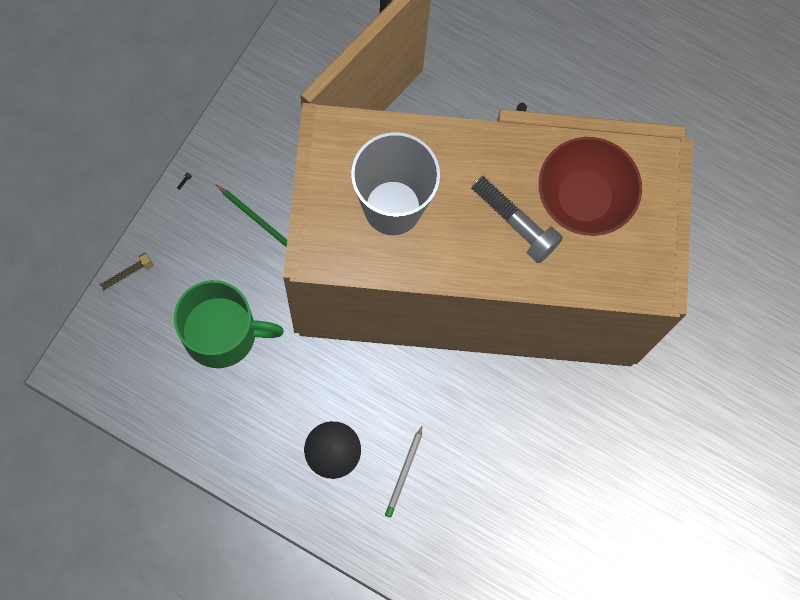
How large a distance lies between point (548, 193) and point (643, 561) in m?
0.47

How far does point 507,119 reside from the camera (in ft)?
4.82

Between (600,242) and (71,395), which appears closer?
(600,242)

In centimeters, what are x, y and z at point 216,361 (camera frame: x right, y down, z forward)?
(-21.5, 7.2, 161.6)

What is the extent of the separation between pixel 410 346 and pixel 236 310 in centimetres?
21.6

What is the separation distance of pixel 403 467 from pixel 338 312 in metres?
0.22

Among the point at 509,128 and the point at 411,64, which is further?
the point at 411,64

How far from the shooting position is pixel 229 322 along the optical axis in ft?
5.46

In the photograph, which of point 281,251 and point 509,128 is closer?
point 509,128

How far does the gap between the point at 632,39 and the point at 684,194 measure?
0.40m

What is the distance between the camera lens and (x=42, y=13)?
2.73 metres

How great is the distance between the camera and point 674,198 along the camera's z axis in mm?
1452

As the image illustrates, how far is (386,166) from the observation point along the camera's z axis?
140.7cm

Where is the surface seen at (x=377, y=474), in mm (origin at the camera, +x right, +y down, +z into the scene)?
(-27, 207, 1631)

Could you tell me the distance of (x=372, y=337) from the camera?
1641 mm

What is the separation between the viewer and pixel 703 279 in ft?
5.58

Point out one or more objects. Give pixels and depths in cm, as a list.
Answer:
- bowl (590, 186): 144.8 cm
- ball (332, 450): 156.9 cm

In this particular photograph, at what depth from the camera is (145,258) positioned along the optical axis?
1667mm
